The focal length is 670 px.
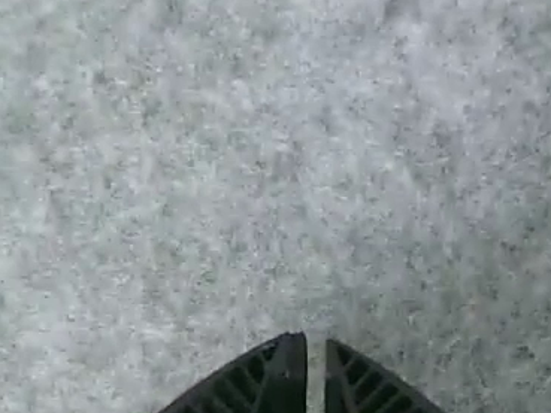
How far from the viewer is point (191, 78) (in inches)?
6.33

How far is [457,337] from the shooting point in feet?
0.46

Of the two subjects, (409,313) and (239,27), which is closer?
(409,313)

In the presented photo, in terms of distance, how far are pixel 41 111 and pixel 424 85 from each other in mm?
88

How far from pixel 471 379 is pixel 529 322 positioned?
17mm

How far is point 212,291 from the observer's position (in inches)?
5.88

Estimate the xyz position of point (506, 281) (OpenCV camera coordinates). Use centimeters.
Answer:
(5.0, 1.6, 14.0)

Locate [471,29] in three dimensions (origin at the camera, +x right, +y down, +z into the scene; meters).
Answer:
(0.045, -0.041, 0.153)

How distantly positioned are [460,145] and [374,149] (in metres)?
0.02

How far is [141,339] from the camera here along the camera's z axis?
150mm

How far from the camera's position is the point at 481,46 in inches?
5.97

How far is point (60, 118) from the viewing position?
0.16 metres

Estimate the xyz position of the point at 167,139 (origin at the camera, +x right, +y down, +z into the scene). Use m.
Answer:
(-0.024, -0.015, 0.159)

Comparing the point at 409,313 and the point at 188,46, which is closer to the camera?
the point at 409,313

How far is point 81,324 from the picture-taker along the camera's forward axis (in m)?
0.15

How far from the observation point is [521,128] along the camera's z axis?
0.15m

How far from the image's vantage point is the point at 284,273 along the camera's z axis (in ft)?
0.48

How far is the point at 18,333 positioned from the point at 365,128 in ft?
0.29

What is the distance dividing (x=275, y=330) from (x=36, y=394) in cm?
5.3

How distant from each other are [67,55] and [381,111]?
74 mm
